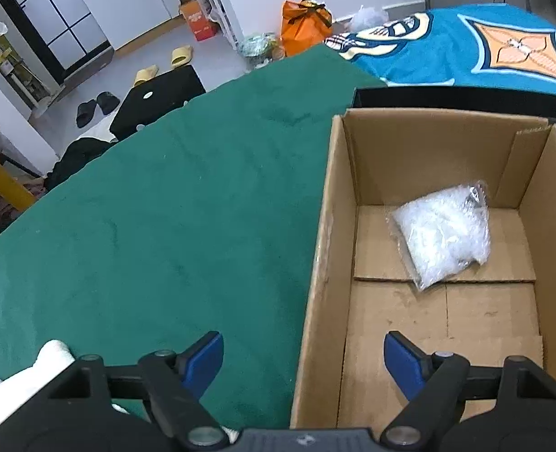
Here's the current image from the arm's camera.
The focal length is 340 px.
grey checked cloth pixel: Not in view
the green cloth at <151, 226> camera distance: 36.2 centimeters
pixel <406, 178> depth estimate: 23.9 centimeters
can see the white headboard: N
